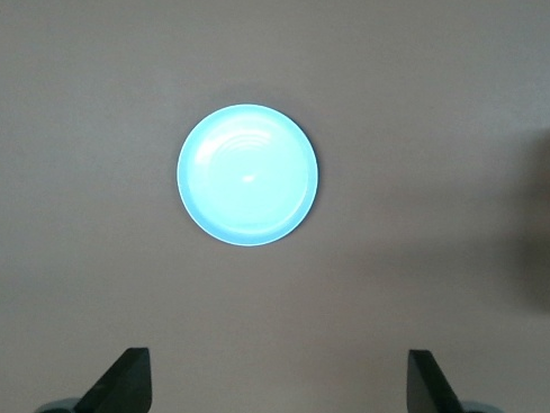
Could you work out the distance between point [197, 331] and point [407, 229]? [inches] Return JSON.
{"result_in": 12.8}
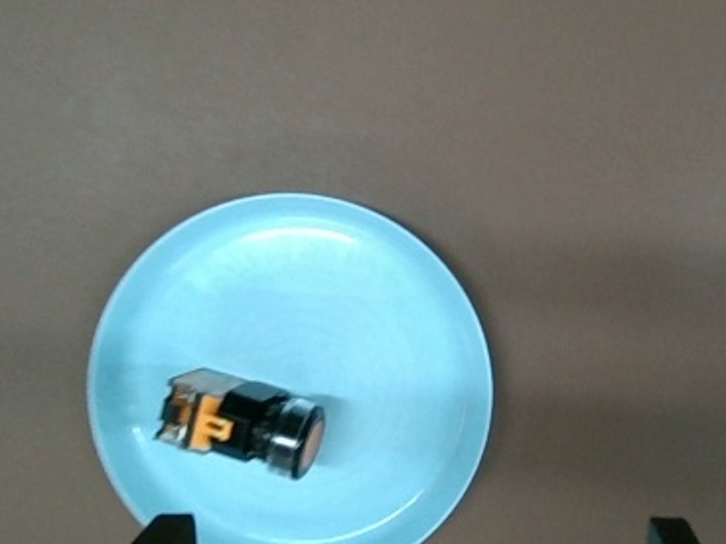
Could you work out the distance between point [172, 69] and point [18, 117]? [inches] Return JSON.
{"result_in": 3.0}
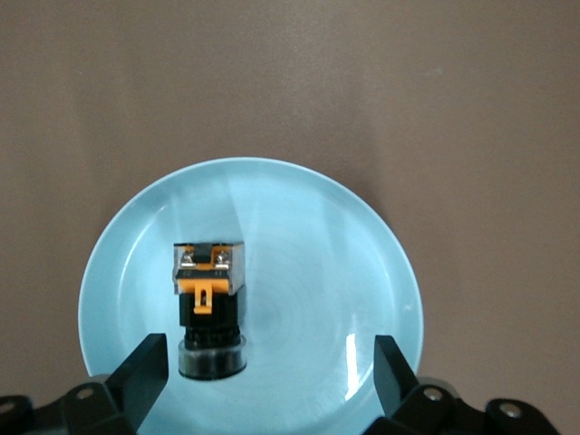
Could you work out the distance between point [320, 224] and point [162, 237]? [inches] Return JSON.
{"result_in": 3.5}
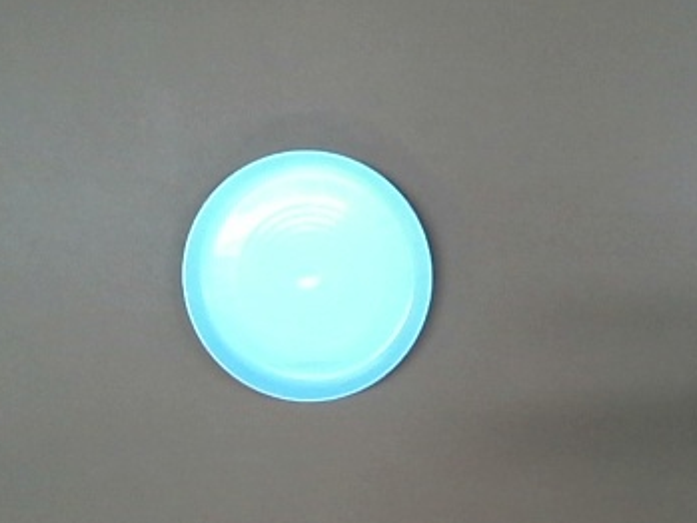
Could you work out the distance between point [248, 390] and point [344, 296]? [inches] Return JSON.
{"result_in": 4.2}
